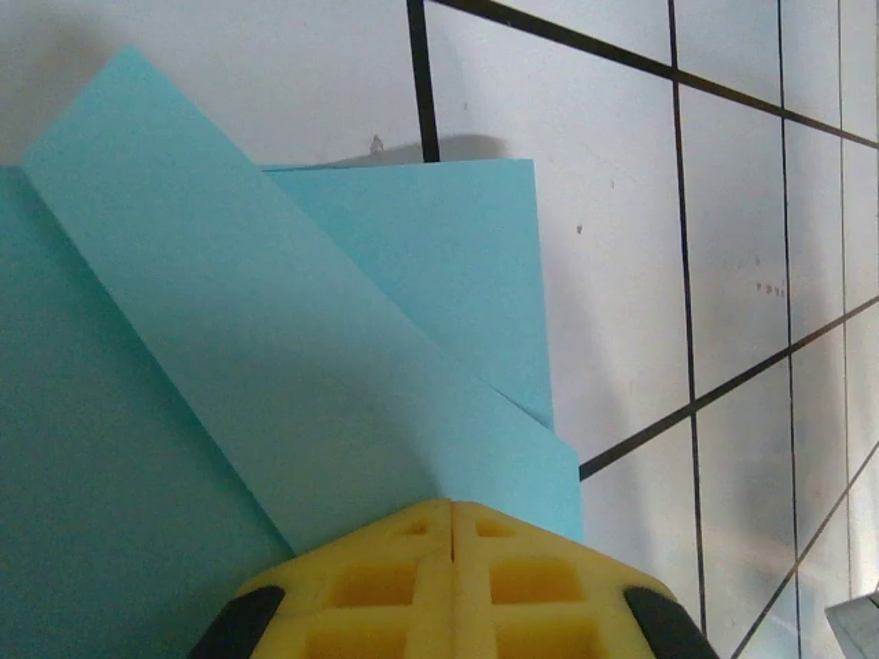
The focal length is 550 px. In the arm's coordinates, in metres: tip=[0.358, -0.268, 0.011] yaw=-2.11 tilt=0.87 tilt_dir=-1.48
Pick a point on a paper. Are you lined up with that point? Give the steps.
Paper: at (337, 411)
Where the gripper would land, going straight down: (429, 524)
Offset right in the picture ≈ -0.022 m
Offset up in the picture ≈ 0.023 m
Picture right, in the arm's axes = (cos(yaw), sin(yaw)) = (cos(-2.11), sin(-2.11)) = (-0.513, -0.858)
Picture up, in the arm's axes = (-sin(yaw), cos(yaw)) = (0.858, -0.513)
Move = offset right × picture right + offset up × picture up = -0.022 × (-0.513, -0.858) + 0.023 × (0.858, -0.513) = (0.031, 0.007) m
New position = tip + move = (0.358, -0.268) + (0.031, 0.007) = (0.389, -0.261) m
Distance to move = √(0.031² + 0.007²) = 0.032 m
Lined up (within 0.02 m)? 0.032 ≥ 0.02, so no
